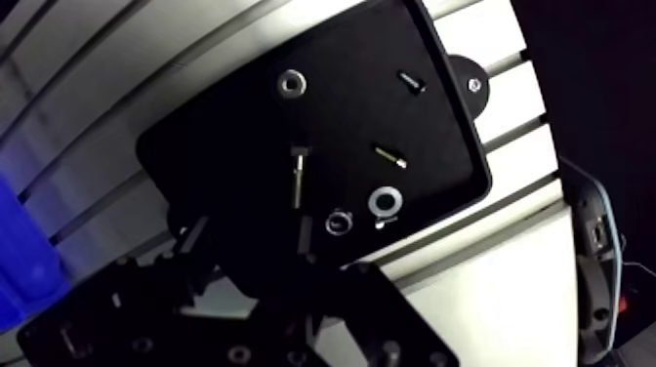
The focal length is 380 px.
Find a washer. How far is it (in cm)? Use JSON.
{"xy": [384, 191], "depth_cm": 24.9}
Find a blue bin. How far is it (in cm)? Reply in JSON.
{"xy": [35, 284], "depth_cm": 24.2}
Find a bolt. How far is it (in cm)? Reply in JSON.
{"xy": [474, 84], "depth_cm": 21.4}
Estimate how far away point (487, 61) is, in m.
0.216
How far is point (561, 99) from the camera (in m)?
1.144
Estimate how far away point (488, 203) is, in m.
0.265
